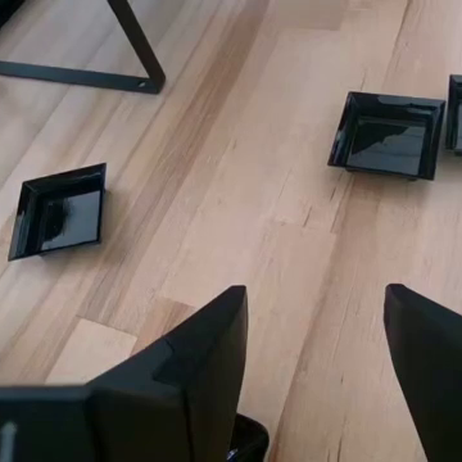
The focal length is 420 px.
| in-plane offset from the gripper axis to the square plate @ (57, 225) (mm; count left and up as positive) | 163, -34 |
